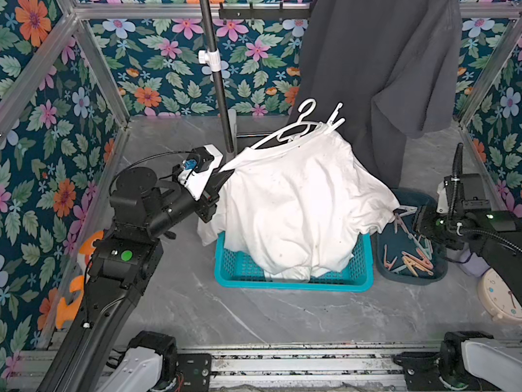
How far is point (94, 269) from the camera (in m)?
0.494
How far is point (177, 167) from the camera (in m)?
0.620
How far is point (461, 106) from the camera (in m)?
1.234
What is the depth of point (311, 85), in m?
0.927
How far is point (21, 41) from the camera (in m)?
0.787
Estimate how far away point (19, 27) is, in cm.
78.5
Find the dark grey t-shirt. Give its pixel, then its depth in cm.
(380, 52), 71.0 cm
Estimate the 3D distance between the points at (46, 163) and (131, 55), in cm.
39.2
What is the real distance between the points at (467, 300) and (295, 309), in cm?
41.1
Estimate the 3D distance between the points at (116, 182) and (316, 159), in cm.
44.9
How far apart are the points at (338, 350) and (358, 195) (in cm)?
34.7
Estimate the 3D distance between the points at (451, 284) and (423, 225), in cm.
24.0
